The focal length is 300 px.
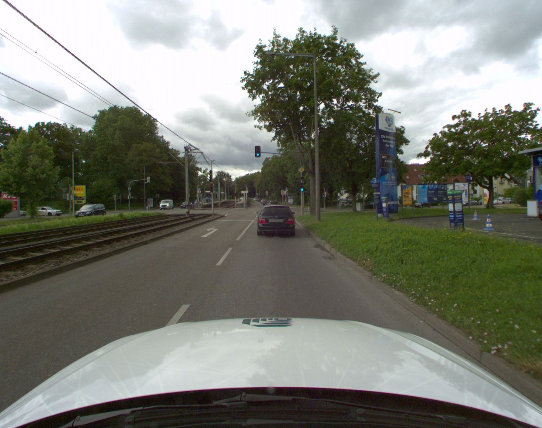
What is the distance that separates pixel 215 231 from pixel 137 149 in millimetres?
67128

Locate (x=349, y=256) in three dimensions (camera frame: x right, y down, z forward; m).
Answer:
(2.00, 1.07, 7.92)

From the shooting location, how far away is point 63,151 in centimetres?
7492

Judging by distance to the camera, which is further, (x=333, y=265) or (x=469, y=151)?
(x=469, y=151)

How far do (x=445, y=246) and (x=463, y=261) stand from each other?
119 centimetres

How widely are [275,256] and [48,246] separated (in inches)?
294

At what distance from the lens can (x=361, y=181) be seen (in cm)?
2743

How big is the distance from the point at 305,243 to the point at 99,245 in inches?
288

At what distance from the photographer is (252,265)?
7673mm

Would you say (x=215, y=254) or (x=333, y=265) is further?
(x=215, y=254)

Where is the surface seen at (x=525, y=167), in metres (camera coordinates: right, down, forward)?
(20.76, -3.80, 25.30)

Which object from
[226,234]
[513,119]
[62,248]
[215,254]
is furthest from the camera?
[513,119]

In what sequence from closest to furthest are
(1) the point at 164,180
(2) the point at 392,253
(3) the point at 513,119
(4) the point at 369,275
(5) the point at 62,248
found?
(4) the point at 369,275
(2) the point at 392,253
(5) the point at 62,248
(3) the point at 513,119
(1) the point at 164,180

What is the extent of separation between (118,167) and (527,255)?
6873 centimetres

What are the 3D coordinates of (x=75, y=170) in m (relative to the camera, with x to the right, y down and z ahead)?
(-42.80, -9.36, 64.84)

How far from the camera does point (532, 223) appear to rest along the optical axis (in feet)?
50.0

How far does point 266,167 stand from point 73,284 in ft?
237

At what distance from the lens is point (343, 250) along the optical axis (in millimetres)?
8725

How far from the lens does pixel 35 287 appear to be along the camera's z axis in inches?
213

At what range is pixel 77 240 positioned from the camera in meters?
11.3

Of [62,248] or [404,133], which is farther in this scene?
[404,133]

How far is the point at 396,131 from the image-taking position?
2555 cm

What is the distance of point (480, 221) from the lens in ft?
56.8
